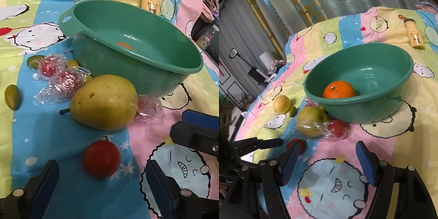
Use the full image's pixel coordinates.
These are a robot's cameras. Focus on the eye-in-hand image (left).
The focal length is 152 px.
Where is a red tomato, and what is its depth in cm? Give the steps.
Location: (101, 162)
Edges: (85, 171), (117, 147)
Span in pixels = √((117 - 85)² + (171 - 147)²) = 40 px
Physical span ≈ 3.3 cm
Depth = focal length × physical span / span in pixels = 152 × 3.3 / 40 = 12.5 cm
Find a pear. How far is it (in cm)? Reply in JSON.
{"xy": [104, 102], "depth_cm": 12.6}
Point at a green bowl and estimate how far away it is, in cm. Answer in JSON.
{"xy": [117, 60], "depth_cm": 14.3}
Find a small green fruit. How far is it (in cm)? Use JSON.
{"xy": [13, 97], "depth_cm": 13.9}
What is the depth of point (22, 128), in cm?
13.6
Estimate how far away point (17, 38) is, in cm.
20.7
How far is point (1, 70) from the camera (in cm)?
16.3
